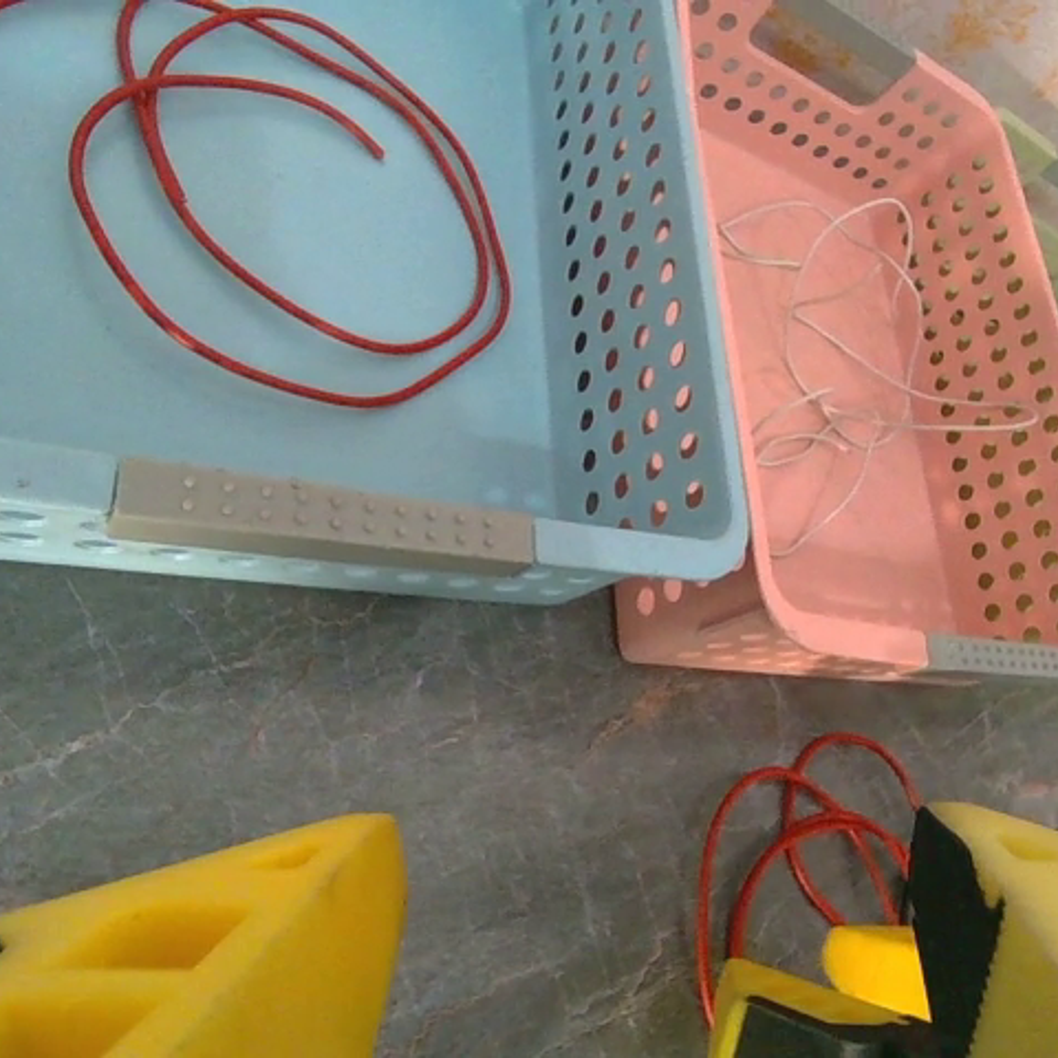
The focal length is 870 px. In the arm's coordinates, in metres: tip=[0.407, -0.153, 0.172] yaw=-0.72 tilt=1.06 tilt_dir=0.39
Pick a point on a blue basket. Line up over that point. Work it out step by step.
Blue basket: pixel (569, 468)
Going straight down, the gripper lands at: (253, 903)
Offset right in the picture ≈ 0.071 m
Offset up in the picture ≈ 0.136 m
Picture right, in the arm's axes = (cos(yaw), sin(yaw)) = (cos(-0.72), sin(-0.72)) = (0.752, -0.659)
Picture up, in the arm's axes = (-sin(yaw), cos(yaw)) = (0.659, 0.752)
Move = offset right × picture right + offset up × picture up = 0.071 × (0.752, -0.659) + 0.136 × (0.659, 0.752) = (0.143, 0.055) m
New position = tip + move = (0.407, -0.153) + (0.143, 0.055) = (0.550, -0.098) m
Distance to move = √(0.143² + 0.055²) = 0.153 m
Lined up before moving (within 0.02 m)? 0.153 ≥ 0.02, so no
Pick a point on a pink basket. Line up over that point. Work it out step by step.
Pink basket: pixel (975, 552)
Going straight down, the gripper lands at: (253, 903)
Offset right in the picture ≈ 0.284 m
Offset up in the picture ≈ 0.157 m
Picture right, in the arm's axes = (cos(yaw), sin(yaw)) = (cos(-0.72), sin(-0.72)) = (0.752, -0.659)
Picture up, in the arm's axes = (-sin(yaw), cos(yaw)) = (0.659, 0.752)
Move = offset right × picture right + offset up × picture up = 0.284 × (0.752, -0.659) + 0.157 × (0.659, 0.752) = (0.317, -0.069) m
New position = tip + move = (0.407, -0.153) + (0.317, -0.069) = (0.724, -0.222) m
Distance to move = √(0.317² + (-0.069)²) = 0.324 m
Lined up before moving (within 0.02 m)? 0.324 ≥ 0.02, so no
